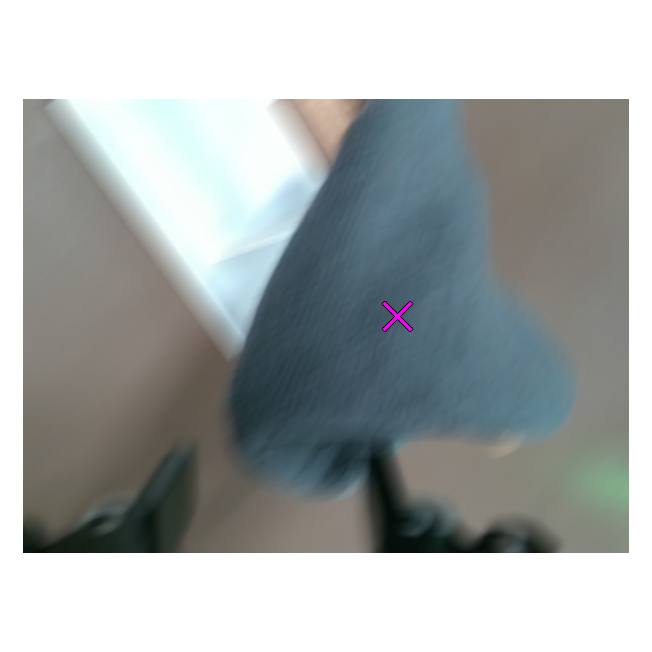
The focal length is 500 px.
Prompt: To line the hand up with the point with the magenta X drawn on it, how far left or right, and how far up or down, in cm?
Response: 3.5 right, 5.5 up

